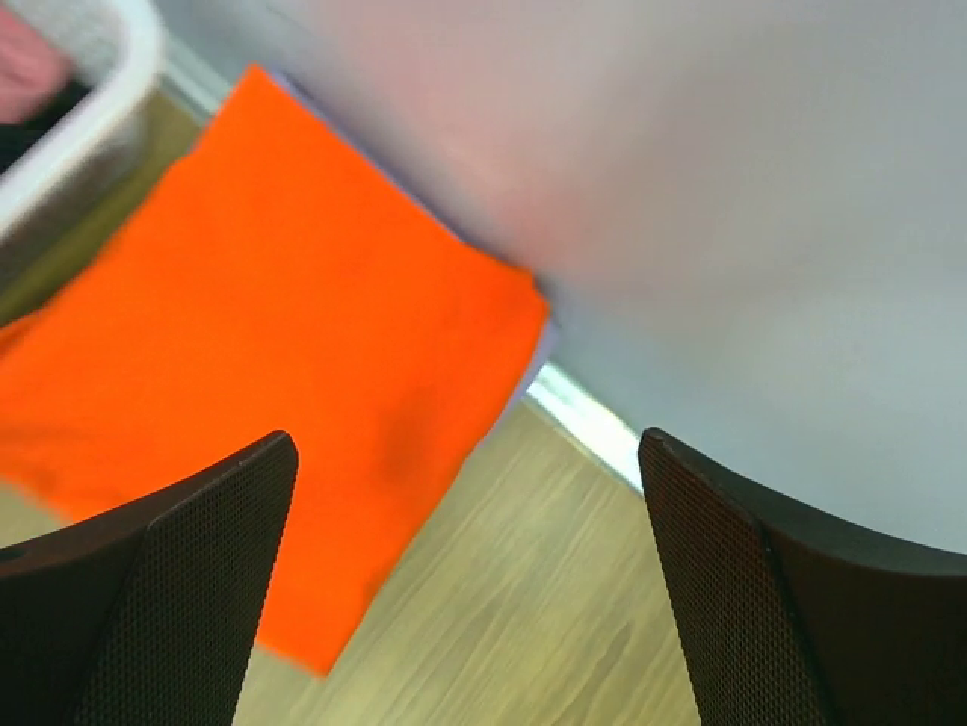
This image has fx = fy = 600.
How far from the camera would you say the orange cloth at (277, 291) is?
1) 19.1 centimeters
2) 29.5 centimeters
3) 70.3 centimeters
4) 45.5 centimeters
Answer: 2)
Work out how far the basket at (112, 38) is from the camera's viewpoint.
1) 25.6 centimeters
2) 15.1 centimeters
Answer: 1)
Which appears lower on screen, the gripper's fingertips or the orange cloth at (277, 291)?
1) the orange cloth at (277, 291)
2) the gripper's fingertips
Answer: 2)
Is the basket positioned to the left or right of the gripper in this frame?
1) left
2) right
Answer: 1)
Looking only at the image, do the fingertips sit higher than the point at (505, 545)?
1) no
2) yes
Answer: 2)
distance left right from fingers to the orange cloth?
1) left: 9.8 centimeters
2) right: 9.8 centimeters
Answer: 1)
